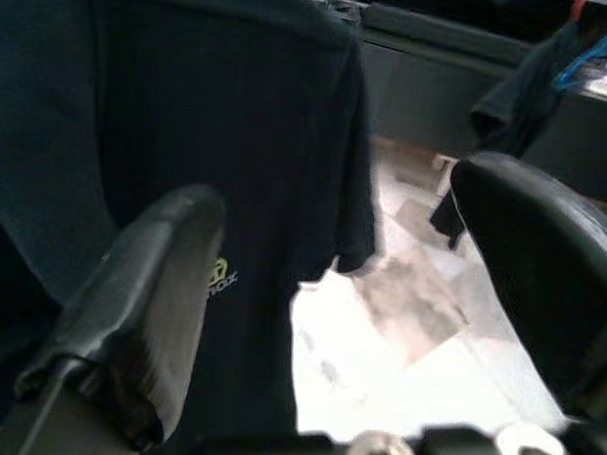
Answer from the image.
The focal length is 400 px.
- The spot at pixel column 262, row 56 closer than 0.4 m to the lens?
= Yes.
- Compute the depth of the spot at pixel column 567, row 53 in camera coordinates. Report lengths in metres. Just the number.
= 0.809
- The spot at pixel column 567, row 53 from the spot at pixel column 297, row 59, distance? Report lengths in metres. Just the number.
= 0.862
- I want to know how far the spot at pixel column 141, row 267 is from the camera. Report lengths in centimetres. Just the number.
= 6.3
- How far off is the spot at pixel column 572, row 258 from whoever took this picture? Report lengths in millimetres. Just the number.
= 66
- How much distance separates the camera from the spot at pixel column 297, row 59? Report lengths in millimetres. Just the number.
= 200
